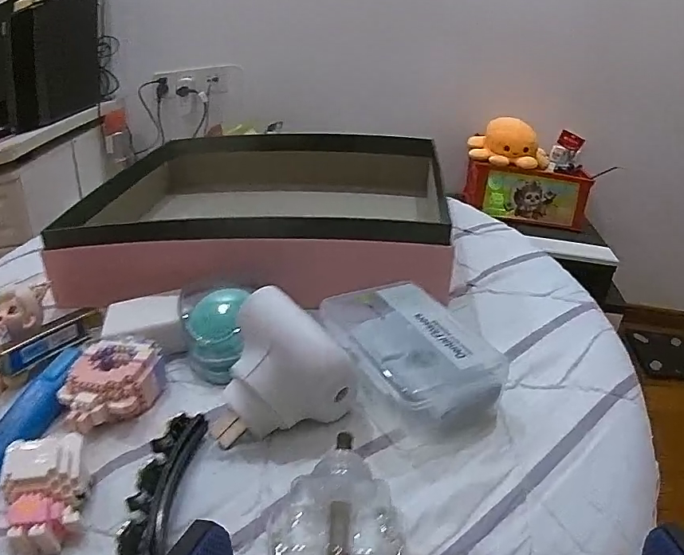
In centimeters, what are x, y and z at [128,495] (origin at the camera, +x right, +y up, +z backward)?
(-9.5, -8.5, -18.1)

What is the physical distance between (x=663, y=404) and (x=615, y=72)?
3.336ft

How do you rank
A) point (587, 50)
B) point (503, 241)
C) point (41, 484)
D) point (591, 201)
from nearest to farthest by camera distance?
point (41, 484) < point (503, 241) < point (587, 50) < point (591, 201)

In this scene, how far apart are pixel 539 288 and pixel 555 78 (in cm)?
121.2

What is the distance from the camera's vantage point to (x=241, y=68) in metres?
1.369

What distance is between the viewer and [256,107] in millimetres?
1418

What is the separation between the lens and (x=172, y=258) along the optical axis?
0.978 ft

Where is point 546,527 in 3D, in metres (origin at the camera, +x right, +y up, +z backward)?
(0.078, -0.095, -0.159)

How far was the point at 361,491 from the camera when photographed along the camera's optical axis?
0.179 meters

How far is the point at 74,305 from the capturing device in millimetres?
320

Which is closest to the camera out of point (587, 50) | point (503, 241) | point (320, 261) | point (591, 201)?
point (320, 261)

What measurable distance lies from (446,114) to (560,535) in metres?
1.361

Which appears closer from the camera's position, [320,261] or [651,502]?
[651,502]

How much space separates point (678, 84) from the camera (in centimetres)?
118.8

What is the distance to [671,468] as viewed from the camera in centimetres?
96.8

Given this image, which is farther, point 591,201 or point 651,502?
point 591,201

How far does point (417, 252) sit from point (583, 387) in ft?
0.394

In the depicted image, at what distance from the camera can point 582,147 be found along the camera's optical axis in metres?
1.344

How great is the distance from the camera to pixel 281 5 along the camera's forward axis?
4.164 feet

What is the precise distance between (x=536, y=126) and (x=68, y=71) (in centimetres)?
137.1

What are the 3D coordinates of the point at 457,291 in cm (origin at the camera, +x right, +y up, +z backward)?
(7.6, -0.9, -31.8)

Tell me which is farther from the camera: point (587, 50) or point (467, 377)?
point (587, 50)

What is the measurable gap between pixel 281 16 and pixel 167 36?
362 mm
